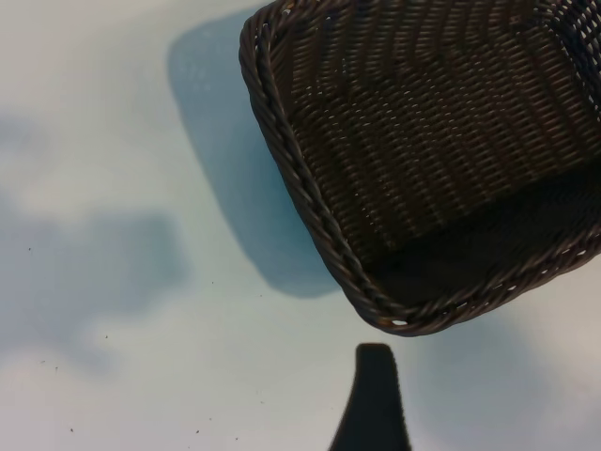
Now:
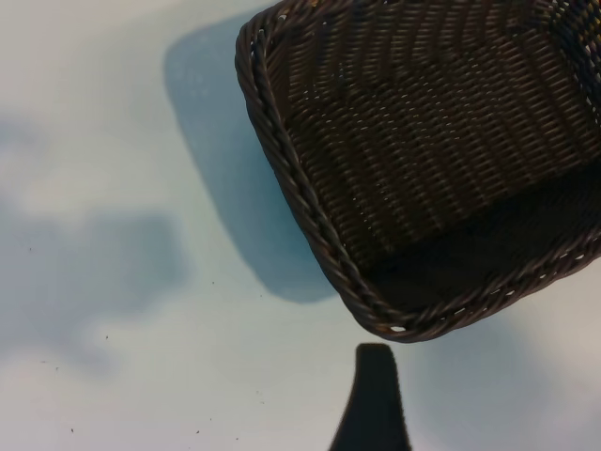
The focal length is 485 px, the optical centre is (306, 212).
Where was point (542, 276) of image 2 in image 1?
[544, 272]
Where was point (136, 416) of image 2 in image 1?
[138, 409]
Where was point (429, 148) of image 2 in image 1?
[431, 145]
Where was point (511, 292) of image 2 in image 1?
[513, 287]
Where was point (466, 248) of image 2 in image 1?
[468, 244]
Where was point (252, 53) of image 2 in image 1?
[256, 46]
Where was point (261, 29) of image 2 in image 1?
[265, 23]
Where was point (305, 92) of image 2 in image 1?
[308, 88]
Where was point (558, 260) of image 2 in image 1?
[560, 256]
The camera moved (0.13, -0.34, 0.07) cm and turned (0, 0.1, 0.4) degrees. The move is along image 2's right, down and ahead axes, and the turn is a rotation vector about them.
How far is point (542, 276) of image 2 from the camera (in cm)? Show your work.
Match in image 1: (544, 272)
Lens distortion: small
With the camera's turn undone = (544, 272) rotated by (0, -0.1, -0.4) degrees = (543, 270)
Shift in y = 270 - 276 = -6 px, too small to triangulate
Depth ≈ 25.7 cm
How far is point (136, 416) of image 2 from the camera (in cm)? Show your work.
Match in image 1: (138, 409)
Lens distortion: small
With the camera's turn undone = (138, 409) rotated by (0, -0.1, -0.4) degrees = (138, 410)
Shift in y = 410 - 416 = -6 px, too small to triangulate
Depth ≈ 29.9 cm
